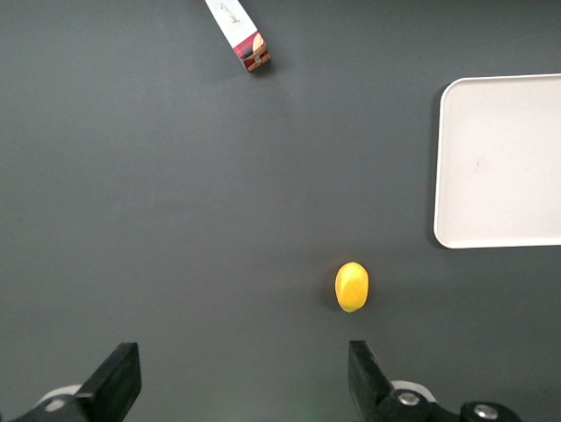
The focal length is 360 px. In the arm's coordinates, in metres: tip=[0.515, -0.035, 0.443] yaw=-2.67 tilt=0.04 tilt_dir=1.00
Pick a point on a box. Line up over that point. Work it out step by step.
Box: pixel (244, 39)
Spot straight below the gripper: (266, 210)
Error right in the image ≈ -0.022 m
Error up in the image ≈ 0.226 m
Image right, in the arm's axes = (cos(yaw), sin(yaw)) = (cos(-2.67), sin(-2.67)) = (-0.891, -0.454)
Image up, in the arm's axes = (-sin(yaw), cos(yaw)) = (0.454, -0.891)
Move = error right · image right + error up · image up = -0.022 · (-0.891, -0.454) + 0.226 · (0.454, -0.891) = (0.122, -0.191) m
New position = tip + move = (0.515, -0.035) + (0.122, -0.191) = (0.637, -0.226) m
Length of the move = √(0.122² + (-0.191)²) = 0.227 m
Already lined up (within 0.02 m)? 0.227 ≥ 0.02, so no
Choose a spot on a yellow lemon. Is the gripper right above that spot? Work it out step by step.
Yellow lemon: pixel (352, 282)
Spot straight below the gripper: (266, 210)
Error right in the image ≈ 0.136 m
Error up in the image ≈ -0.108 m
Image right, in the arm's axes = (cos(yaw), sin(yaw)) = (cos(-2.67), sin(-2.67)) = (-0.891, -0.454)
Image up, in the arm's axes = (-sin(yaw), cos(yaw)) = (0.454, -0.891)
Move = error right · image right + error up · image up = 0.136 · (-0.891, -0.454) + (-0.108) · (0.454, -0.891) = (-0.170, 0.034) m
New position = tip + move = (0.515, -0.035) + (-0.170, 0.034) = (0.345, -0.001) m
Length of the move = √((-0.170)² + 0.034²) = 0.173 m
Lined up (within 0.02 m)? 0.173 ≥ 0.02, so no
